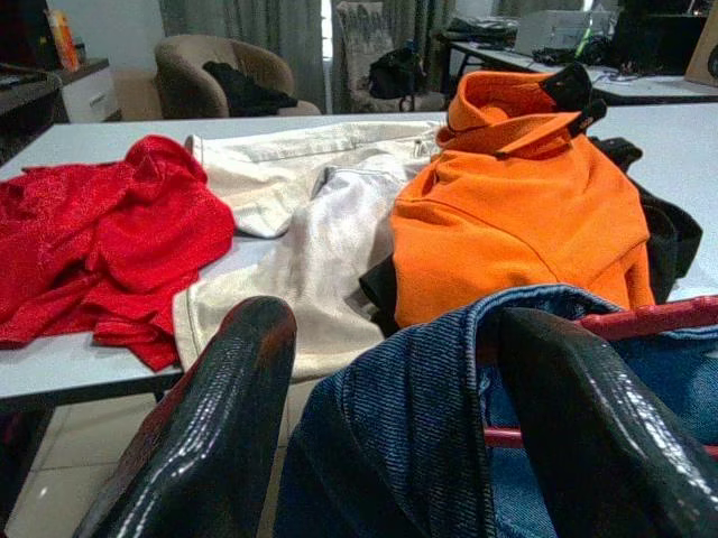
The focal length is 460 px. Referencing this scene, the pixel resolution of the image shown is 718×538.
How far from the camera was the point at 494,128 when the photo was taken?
0.430m

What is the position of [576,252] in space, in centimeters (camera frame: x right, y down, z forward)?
(16.2, -1.5, 34.4)

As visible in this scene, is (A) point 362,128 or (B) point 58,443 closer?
(A) point 362,128

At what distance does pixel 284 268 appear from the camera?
15.19 inches

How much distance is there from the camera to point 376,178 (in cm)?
47.2

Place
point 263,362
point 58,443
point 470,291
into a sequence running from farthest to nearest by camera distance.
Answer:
1. point 58,443
2. point 470,291
3. point 263,362

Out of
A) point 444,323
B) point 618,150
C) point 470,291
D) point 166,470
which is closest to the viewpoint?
point 166,470

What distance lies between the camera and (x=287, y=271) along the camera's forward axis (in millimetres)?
376

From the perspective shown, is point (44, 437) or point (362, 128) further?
point (44, 437)

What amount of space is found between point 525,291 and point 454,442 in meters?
0.043

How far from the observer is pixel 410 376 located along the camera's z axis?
99 millimetres

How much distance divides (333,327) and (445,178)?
16.6 cm

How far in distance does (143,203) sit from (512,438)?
448mm

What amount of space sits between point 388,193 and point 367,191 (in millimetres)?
22

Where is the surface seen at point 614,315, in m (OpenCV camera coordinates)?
(0.059, 0.010, 0.106)

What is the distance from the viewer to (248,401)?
0.068 meters

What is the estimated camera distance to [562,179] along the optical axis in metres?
0.383

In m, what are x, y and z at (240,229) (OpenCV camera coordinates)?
(-0.129, -0.046, 0.477)

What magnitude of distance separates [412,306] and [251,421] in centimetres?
25.5

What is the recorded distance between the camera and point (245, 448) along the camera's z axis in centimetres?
6.7

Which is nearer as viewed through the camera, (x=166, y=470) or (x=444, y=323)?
(x=166, y=470)

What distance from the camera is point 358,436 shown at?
0.313 ft

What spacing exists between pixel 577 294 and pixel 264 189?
19.24 inches
